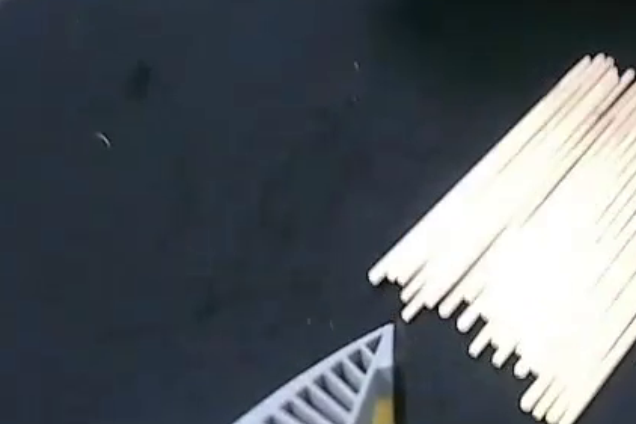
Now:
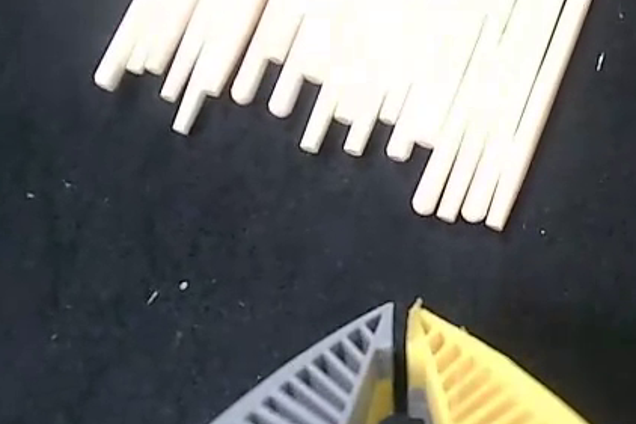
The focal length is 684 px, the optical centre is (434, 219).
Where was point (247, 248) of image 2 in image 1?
[424, 396]
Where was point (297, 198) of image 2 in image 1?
[458, 378]
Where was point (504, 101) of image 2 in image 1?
[582, 365]
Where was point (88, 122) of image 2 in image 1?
[356, 298]
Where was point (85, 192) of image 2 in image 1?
[344, 335]
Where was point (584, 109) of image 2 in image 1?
[623, 384]
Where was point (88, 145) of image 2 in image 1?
[352, 310]
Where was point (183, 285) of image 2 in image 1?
hidden
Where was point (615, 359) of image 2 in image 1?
out of view
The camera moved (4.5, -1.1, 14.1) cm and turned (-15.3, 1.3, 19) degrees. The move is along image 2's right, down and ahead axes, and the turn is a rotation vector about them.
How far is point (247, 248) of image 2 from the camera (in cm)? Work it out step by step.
Same point in image 1: (424, 396)
Lens distortion: small
Corrected for the turn = (424, 396) rotated by (15.3, -1.3, -19) degrees = (436, 209)
Shift in x = 436 - 247 = 189 px
Pixels from centre = 436 - 434 = 2 px
Depth = (focal length * move right - pixels from centre * move ahead) / shift = (684 * 4.5 - 2 * 14.1) / 189 = (3078 - 28.2) / 189 = 3049.8 / 189 = 16.1 cm
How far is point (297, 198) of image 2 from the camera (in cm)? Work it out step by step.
Same point in image 1: (458, 378)
Lens distortion: small
Corrected for the turn = (458, 378) rotated by (15.3, -1.3, -19) degrees = (462, 182)
Shift in x = 462 - 297 = 165 px
Pixels from centre = 462 - 434 = 28 px
Depth = (focal length * move right - pixels from centre * move ahead) / shift = (684 * 4.5 - 28 * 14.1) / 165 = (3078 - 394.8) / 165 = 2683.2 / 165 = 16.3 cm
